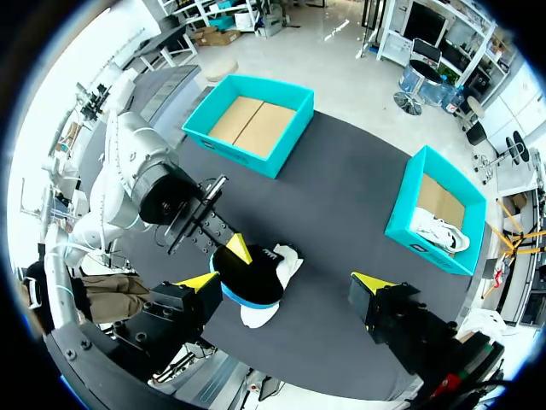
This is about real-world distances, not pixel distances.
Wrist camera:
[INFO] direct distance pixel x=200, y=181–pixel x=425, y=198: 84 cm.
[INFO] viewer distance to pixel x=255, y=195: 58 cm.
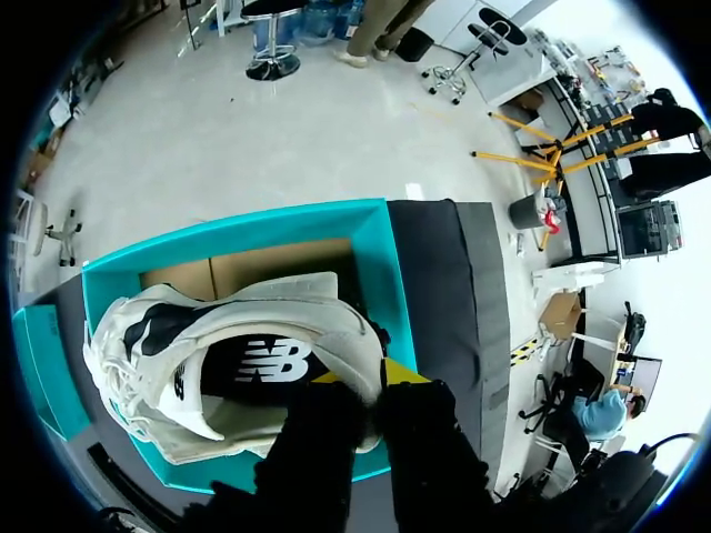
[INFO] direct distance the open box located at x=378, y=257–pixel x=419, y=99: 168 cm.
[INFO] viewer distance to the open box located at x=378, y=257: 24 cm.
